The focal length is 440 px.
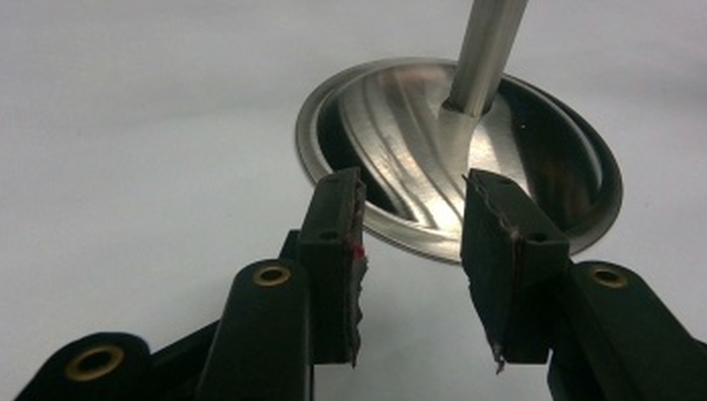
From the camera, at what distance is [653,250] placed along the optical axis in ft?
0.538

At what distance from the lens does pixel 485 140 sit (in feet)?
0.626

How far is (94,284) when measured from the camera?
136 mm

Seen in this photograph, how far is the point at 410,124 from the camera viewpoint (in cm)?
19.7

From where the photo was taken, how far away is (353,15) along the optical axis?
294 mm

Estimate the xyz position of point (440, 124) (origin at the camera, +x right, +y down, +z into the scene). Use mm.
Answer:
(39, -34, 193)

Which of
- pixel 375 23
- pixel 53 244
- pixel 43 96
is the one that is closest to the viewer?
pixel 53 244

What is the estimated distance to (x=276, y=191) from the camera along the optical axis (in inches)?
6.70

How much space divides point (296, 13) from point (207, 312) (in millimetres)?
221

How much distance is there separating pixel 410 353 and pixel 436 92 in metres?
0.135

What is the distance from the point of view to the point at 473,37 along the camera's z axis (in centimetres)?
16.6

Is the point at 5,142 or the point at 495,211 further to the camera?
the point at 5,142

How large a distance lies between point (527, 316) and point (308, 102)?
0.516ft

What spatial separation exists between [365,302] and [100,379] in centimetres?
9.0

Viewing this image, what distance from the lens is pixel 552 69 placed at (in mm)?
264

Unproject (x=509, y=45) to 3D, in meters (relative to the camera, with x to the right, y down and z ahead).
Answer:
(0.060, -0.060, 0.166)

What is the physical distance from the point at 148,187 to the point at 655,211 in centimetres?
20.4

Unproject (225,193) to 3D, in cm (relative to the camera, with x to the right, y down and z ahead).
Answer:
(-4.8, -0.3, 16.7)

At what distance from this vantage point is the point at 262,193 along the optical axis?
0.553 ft

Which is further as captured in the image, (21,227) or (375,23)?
(375,23)

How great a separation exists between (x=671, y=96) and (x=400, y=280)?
0.744 feet

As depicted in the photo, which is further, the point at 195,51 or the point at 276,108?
the point at 195,51

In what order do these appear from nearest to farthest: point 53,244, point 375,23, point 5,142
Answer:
point 53,244, point 5,142, point 375,23
